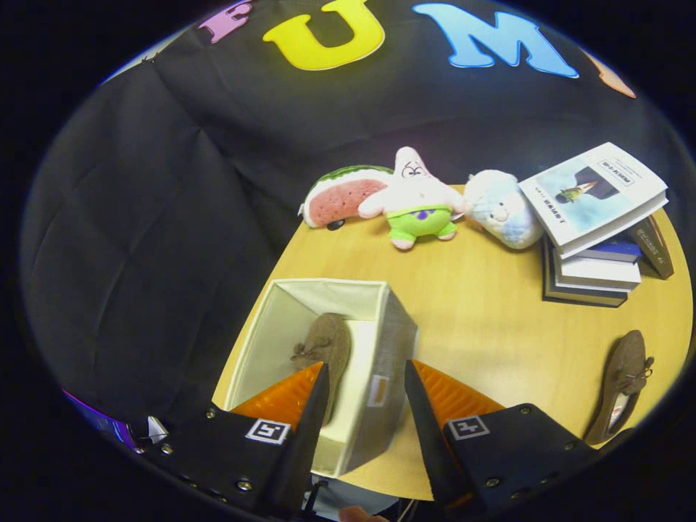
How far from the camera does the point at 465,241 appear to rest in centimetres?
44.4

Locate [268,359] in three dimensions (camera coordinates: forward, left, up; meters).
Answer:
(0.331, 0.129, -0.174)

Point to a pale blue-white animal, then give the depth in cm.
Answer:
(501, 206), 34.4 cm

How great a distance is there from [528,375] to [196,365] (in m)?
1.025

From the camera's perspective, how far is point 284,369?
353mm

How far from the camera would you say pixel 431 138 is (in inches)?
20.73

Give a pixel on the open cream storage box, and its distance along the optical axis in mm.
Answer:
[304, 304], 405 mm

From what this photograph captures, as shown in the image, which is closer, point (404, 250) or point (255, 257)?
point (404, 250)

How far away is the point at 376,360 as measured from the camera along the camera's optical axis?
0.697 feet

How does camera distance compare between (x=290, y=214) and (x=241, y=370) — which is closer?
(x=241, y=370)

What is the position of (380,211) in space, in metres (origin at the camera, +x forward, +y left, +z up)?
(0.489, -0.068, 0.121)

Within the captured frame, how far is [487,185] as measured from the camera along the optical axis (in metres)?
0.372

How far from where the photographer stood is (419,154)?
0.582 metres

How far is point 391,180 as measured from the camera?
50.2cm

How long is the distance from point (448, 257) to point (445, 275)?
4.6cm

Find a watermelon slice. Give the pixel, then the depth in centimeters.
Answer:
(341,196), 55.7 centimeters

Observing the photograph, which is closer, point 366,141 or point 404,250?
point 404,250

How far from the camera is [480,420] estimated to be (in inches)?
2.32

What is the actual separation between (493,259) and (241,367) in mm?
479

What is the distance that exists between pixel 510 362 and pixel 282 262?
0.607 m

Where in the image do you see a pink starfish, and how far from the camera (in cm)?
(415, 199), 42.0 cm
